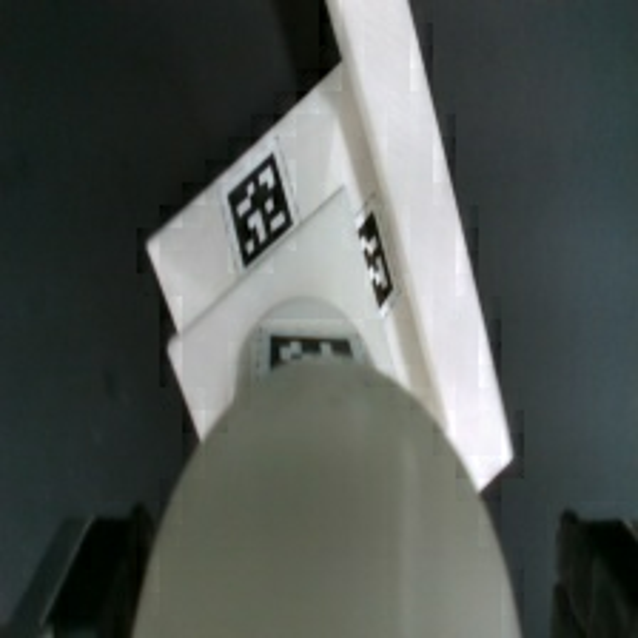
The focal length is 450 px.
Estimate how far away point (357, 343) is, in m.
0.122
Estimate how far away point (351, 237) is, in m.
0.126
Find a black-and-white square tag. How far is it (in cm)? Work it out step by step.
Location: (260, 212)
Endpoints: (230, 217), (288, 201)
Size in pixels = √((288 − 230)² + (217 − 201)²) = 60 px
Actual size ≈ 2.3 cm
Distance from the camera = focal length × actual size ÷ size in pixels = 450 × 2.3 ÷ 60 = 17.2 cm
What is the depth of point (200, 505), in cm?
7.0
